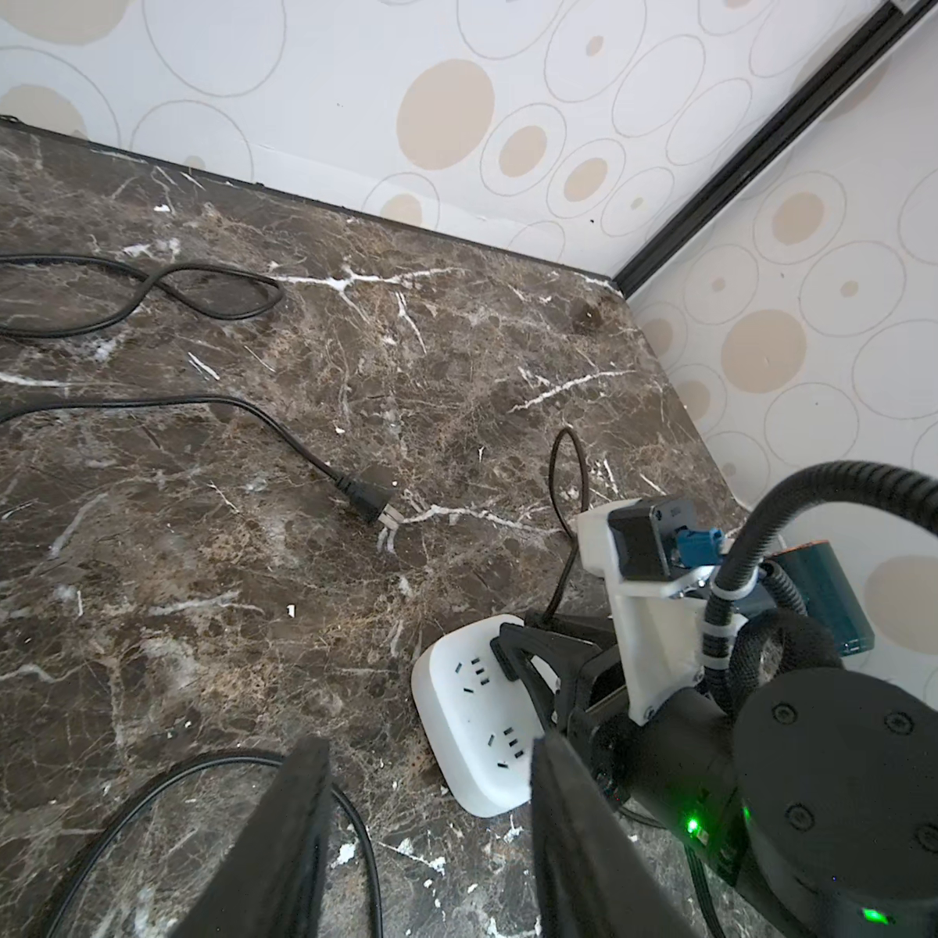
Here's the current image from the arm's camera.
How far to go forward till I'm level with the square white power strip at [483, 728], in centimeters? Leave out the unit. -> 15.0
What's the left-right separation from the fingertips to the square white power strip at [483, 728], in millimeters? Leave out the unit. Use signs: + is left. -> -33
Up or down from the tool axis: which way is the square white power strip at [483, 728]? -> down
